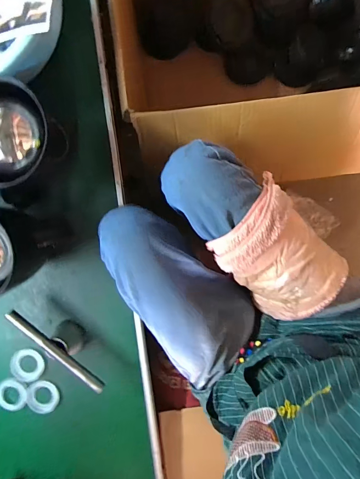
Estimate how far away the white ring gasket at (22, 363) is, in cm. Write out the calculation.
Edges: (9, 365), (45, 365)
Real size: about 6.7 cm
Size in the image = 45 - 9 = 36 px
Focal length: about 310 px
Distance = focal length * real size / size in the image = 310 * 6.7 / 36 = 57.7 cm
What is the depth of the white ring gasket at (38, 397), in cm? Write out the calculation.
Edges: (43, 380), (43, 414)
Real size: about 6.6 cm
Size in the image = 414 - 380 = 34 px
Distance = focal length * real size / size in the image = 310 * 6.6 / 34 = 60.2 cm
